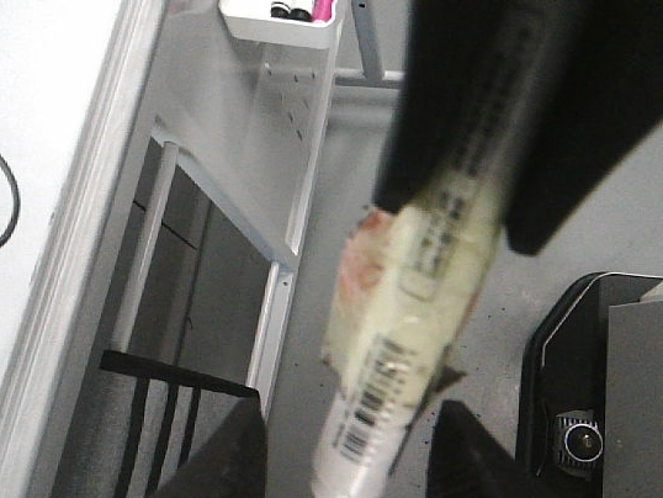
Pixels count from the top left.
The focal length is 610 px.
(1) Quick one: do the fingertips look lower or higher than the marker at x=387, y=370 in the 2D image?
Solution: lower
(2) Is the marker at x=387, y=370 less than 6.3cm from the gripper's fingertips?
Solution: yes
